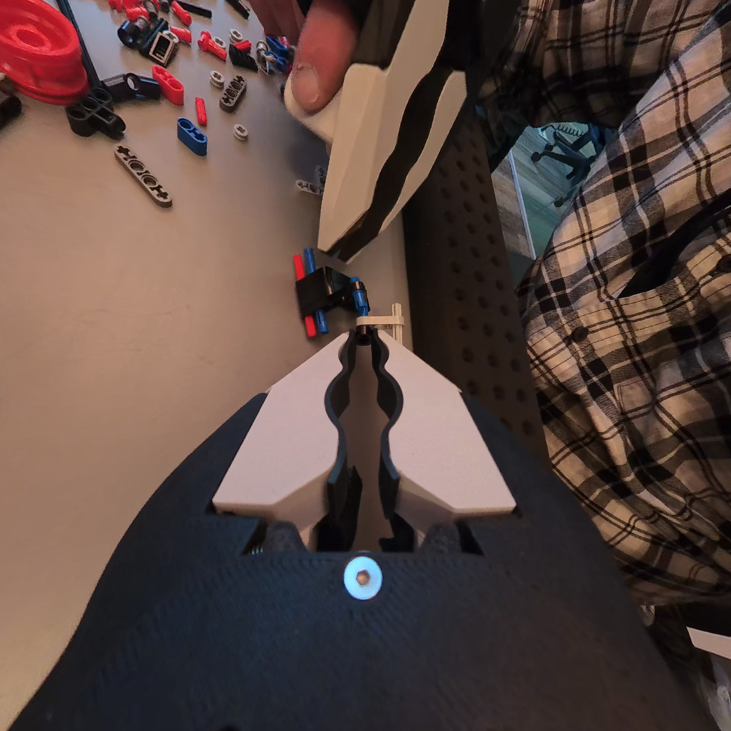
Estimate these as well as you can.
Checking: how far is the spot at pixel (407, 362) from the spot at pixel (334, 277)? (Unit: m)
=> 0.069
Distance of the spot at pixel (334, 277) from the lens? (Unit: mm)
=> 154
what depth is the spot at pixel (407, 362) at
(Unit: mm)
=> 109
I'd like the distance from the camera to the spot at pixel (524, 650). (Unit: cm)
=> 4.2
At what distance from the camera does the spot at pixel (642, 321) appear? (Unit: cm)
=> 21.1
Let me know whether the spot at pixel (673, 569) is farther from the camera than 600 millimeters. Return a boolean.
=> False
